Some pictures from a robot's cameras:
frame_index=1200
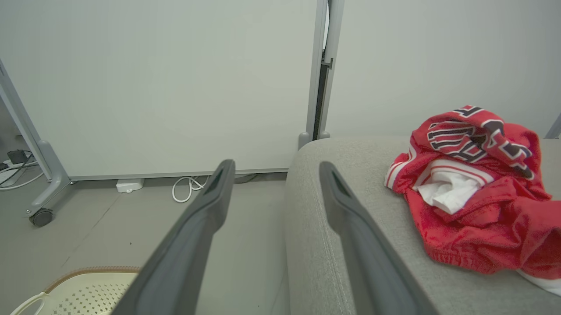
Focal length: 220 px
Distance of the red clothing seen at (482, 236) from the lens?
It's 19.5 cm away.
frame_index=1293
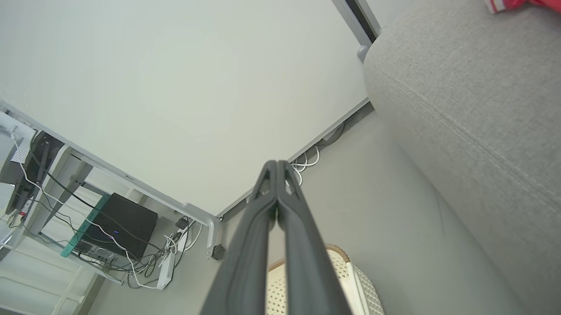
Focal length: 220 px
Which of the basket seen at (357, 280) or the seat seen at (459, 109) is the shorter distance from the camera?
Going with the seat.
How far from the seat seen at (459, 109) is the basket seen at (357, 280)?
About 31.0 cm apart.
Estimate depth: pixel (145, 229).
It's roughly 193.6 cm from the lens.
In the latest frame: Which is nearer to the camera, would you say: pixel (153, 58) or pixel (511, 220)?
The closer one is pixel (511, 220).
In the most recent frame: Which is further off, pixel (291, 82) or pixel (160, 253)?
Pixel (160, 253), by depth.
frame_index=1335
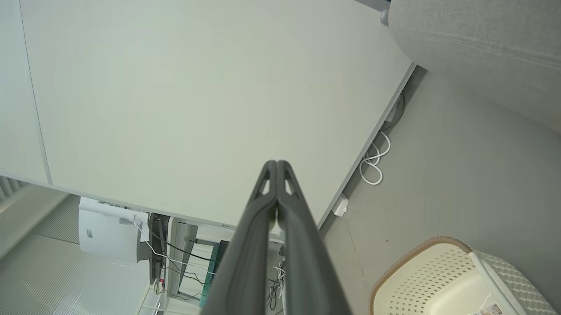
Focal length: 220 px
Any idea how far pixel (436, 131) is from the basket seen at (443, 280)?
Estimated: 39.2 cm.
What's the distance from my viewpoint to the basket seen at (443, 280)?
43.5 cm, roughly.
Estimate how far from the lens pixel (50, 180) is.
Somewhere near 82.3 cm.
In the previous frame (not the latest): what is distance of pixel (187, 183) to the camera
About 92.1 cm from the camera.
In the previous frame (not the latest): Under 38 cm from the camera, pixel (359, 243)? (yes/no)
No.
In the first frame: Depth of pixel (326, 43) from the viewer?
It's roughly 66.4 cm from the lens.
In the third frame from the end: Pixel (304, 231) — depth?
Its depth is about 34.0 cm.
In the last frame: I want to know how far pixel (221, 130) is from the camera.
Depth: 75.1 cm.
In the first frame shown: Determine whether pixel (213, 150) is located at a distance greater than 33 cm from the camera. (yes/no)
Yes.
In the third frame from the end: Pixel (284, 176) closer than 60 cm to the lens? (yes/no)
No.
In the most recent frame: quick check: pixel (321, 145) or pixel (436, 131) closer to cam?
Going with pixel (436, 131).
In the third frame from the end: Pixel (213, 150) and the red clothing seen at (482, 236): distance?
Roughly 76.6 cm.
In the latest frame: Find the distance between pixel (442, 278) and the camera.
I'd say 43.2 cm.
